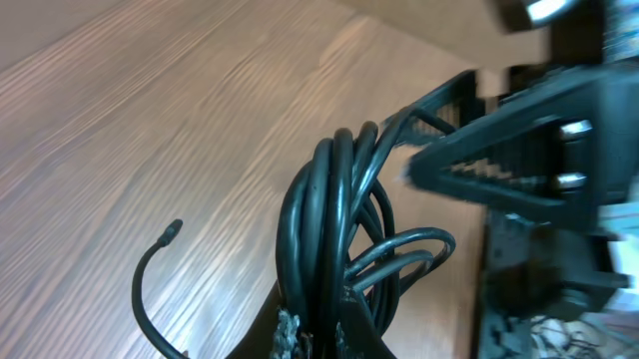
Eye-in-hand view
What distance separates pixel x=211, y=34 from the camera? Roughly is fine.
607 millimetres
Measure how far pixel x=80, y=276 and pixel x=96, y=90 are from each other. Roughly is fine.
284 millimetres
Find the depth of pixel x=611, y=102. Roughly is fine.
117 millimetres
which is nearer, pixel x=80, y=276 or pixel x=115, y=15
pixel x=80, y=276
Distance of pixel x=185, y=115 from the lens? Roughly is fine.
495 millimetres
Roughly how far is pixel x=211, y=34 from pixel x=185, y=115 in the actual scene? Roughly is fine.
208 millimetres
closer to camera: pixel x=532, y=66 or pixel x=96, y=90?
pixel x=532, y=66
